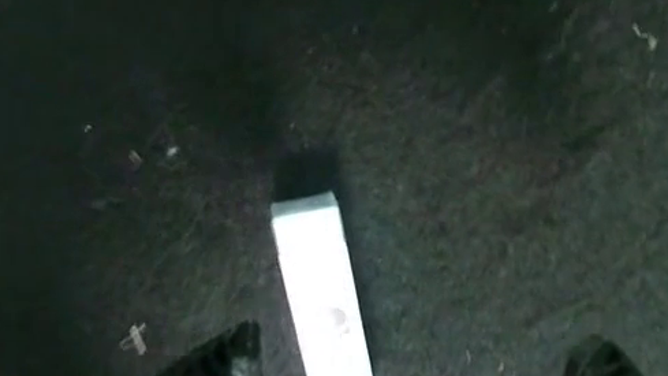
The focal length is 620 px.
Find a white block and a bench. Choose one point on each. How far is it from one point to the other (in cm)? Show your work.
White block: pixel (325, 312), depth: about 16.5 cm
Bench: pixel (26, 123), depth: about 15.8 cm
Offset across the image: about 9.1 cm
Depth offset = 16.5 - 15.8 = 0.7 cm
Total distance = sqrt(offset across the image^2 + depth offset^2) = sqrt(9.1^2 + 0.7^2) = 9.1 cm
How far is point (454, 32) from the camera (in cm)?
15.9
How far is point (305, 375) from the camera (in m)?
0.185
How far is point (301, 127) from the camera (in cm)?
16.3
